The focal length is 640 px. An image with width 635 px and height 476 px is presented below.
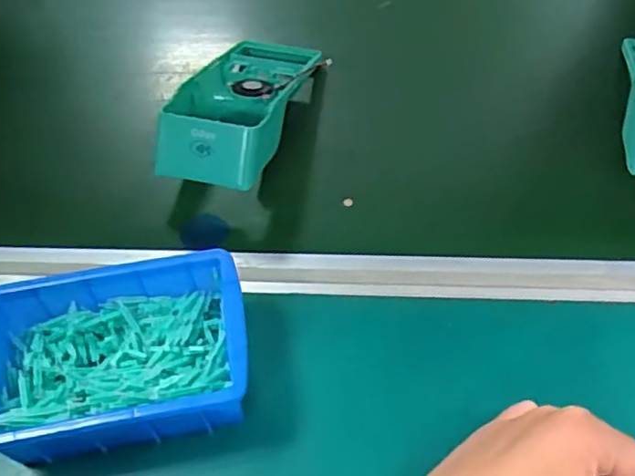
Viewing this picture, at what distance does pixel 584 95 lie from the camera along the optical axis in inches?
21.00

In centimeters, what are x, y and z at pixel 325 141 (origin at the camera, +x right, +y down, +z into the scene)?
(0.6, -7.8, 51.7)

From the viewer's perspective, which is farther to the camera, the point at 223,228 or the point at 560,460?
the point at 223,228

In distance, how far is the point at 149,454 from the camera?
1.195 feet

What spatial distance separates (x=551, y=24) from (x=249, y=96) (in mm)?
304

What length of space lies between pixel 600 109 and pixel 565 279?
182 millimetres

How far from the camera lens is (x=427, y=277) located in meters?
0.418

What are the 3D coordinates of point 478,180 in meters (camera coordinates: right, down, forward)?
(0.124, -0.045, 0.486)

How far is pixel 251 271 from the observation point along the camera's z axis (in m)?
0.435

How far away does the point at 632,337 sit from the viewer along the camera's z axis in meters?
0.395

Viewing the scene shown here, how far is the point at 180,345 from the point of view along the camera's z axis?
377 mm

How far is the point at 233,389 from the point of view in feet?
1.105

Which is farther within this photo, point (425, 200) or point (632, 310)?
point (425, 200)

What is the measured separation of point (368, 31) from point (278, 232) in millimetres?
251

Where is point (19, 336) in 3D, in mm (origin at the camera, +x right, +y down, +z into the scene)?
(-174, 57, 384)

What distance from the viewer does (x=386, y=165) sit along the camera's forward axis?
0.499 m

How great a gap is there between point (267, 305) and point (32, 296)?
13.9cm

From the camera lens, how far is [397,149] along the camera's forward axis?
0.508 metres

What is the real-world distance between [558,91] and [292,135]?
0.232 m

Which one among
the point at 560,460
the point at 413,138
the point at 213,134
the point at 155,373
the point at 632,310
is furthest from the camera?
the point at 413,138

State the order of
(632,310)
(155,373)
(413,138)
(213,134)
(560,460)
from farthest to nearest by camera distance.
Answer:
(413,138) > (213,134) > (632,310) > (155,373) > (560,460)

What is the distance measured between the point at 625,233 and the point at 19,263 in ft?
1.402
